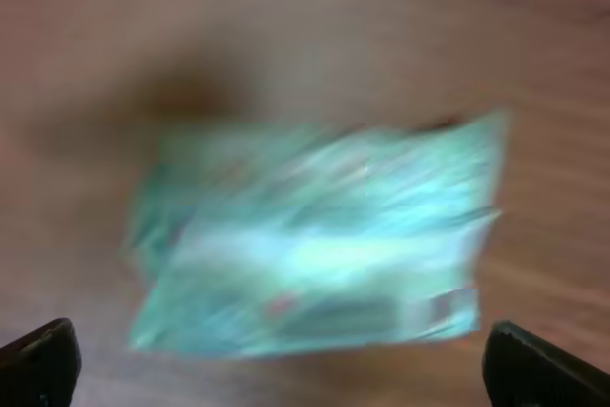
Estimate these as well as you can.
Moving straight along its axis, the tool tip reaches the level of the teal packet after 64 mm.
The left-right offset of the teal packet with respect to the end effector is 12 mm right.
